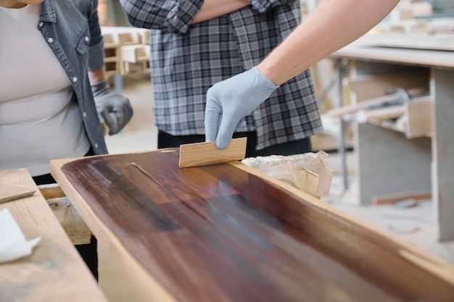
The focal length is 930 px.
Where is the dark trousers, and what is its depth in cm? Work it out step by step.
Position in the image: (250, 145)
Opposite edges: (157, 138), (311, 148)
Size in the image = √((311 - 157)² + (148 - 138)²) = 154 px
True size ≈ 38.6 cm
Depth = focal length × true size / size in the image = 930 × 38.6 / 154 = 233.1 cm
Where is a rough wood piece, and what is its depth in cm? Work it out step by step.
Position in the image: (297, 171)
Opposite edges: (242, 160), (331, 178)
Size in the image = √((331 - 242)² + (178 - 160)²) = 91 px
True size ≈ 18.6 cm
Depth = focal length × true size / size in the image = 930 × 18.6 / 91 = 190.1 cm
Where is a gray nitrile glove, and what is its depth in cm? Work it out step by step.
Position in the image: (234, 103)
Opposite edges: (205, 140), (260, 72)
Size in the image = √((260 - 205)² + (140 - 72)²) = 87 px
True size ≈ 18.2 cm
Depth = focal length × true size / size in the image = 930 × 18.2 / 87 = 194.6 cm
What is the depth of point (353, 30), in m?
1.872
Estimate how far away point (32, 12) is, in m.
2.073
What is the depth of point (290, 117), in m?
2.309
